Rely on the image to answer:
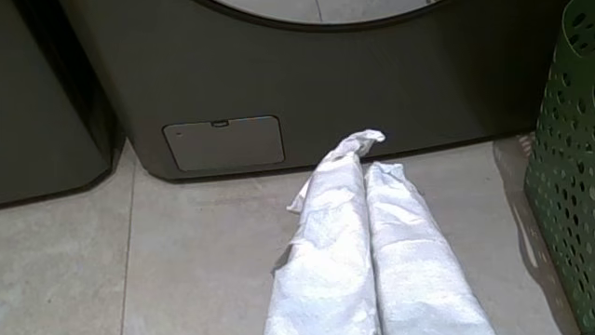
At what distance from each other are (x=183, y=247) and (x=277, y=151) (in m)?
0.21

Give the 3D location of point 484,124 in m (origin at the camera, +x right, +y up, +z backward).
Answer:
(0.295, 0.067, -0.951)

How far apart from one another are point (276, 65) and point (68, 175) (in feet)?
1.30

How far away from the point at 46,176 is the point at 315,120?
1.389ft

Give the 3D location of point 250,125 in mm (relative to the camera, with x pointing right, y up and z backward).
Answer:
(-67, 59, -871)

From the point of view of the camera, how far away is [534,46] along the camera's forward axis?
2.704 feet

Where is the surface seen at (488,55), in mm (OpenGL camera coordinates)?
(258, 150, -821)

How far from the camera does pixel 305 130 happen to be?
89.6 cm

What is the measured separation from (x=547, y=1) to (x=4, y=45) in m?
0.67

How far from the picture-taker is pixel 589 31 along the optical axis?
76.2 cm

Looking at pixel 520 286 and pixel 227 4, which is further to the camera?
pixel 520 286

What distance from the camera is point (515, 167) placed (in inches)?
37.77

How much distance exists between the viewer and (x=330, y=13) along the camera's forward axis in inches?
27.93

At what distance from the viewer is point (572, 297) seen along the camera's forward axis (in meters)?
0.80

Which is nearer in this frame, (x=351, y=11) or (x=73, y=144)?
(x=351, y=11)

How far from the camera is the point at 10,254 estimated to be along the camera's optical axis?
0.93 m

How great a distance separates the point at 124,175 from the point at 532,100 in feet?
2.17

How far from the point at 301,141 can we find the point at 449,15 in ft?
0.94

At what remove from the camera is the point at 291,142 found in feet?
3.00

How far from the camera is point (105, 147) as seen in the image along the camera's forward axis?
3.180 feet

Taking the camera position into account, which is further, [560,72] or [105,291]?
[105,291]
